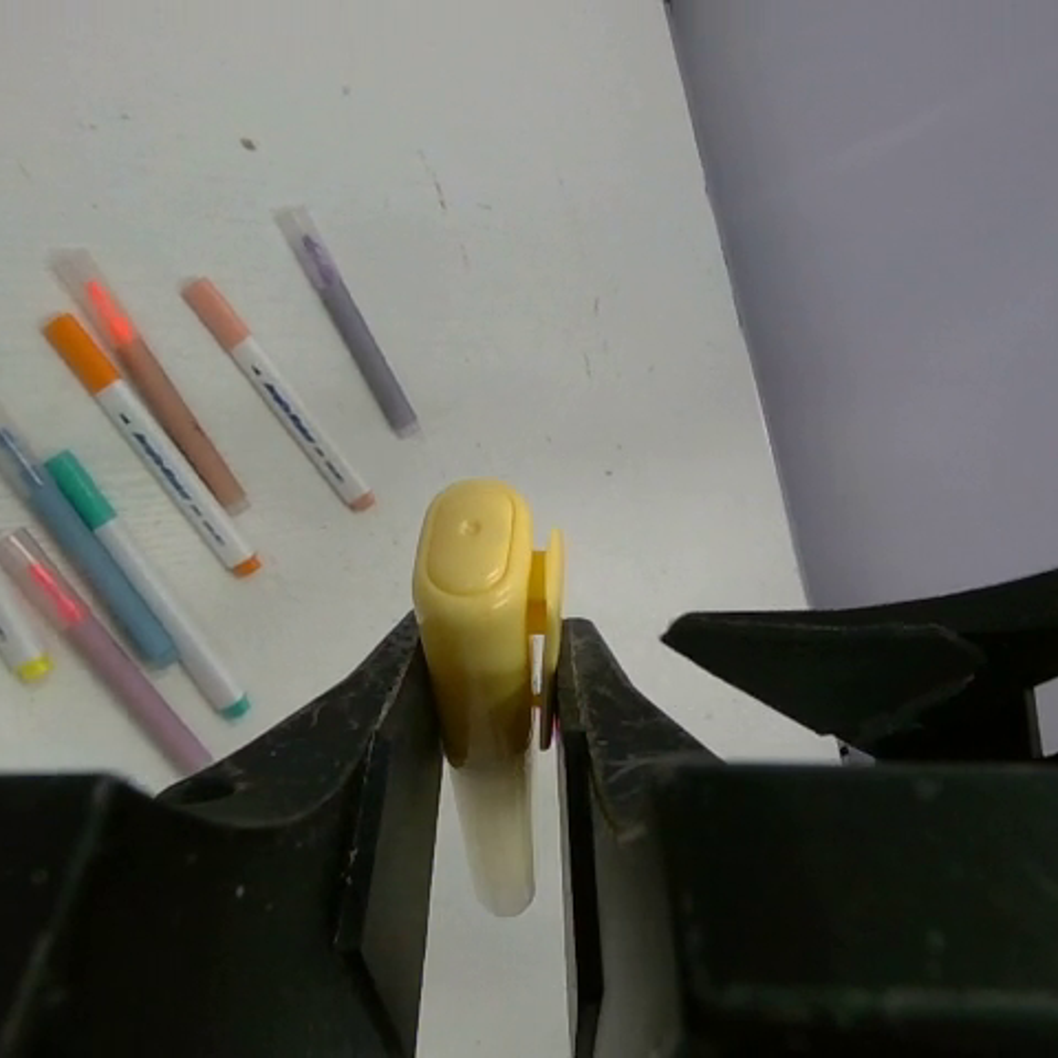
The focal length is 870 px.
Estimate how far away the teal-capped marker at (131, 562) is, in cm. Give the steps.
True size ≈ 12.2 cm
Opposite edges: (58, 456), (239, 716)
Size in pixels = √((239 - 58)² + (716 - 456)²) = 317 px
Distance = focal length · true size / size in pixels = 870 · 12.2 / 317 = 33.5 cm
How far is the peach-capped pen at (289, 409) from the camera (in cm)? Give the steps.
True size ≈ 12.2 cm
Opposite edges: (192, 282), (365, 508)
Size in pixels = √((365 - 192)² + (508 - 282)²) = 285 px
Distance = focal length · true size / size in pixels = 870 · 12.2 / 285 = 37.2 cm
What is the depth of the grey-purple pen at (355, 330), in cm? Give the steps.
True size ≈ 12.1 cm
Opposite edges: (287, 208), (412, 433)
Size in pixels = √((412 - 287)² + (433 - 208)²) = 257 px
Distance = focal length · true size / size in pixels = 870 · 12.1 / 257 = 41.0 cm
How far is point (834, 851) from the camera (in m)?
0.03
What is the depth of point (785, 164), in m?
0.68
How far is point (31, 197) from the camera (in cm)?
33.1
